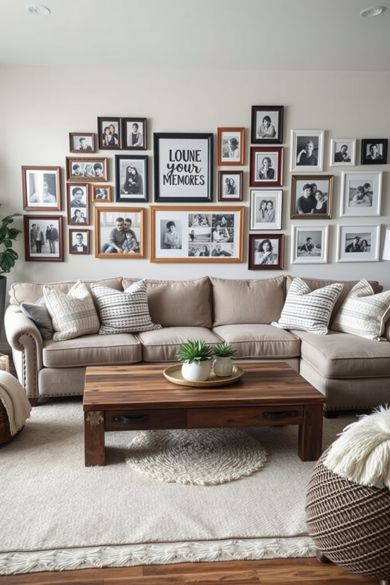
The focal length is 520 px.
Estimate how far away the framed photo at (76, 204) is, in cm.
474.2
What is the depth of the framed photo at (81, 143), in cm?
467.2
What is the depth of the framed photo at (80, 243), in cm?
478.5
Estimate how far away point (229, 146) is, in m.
4.77
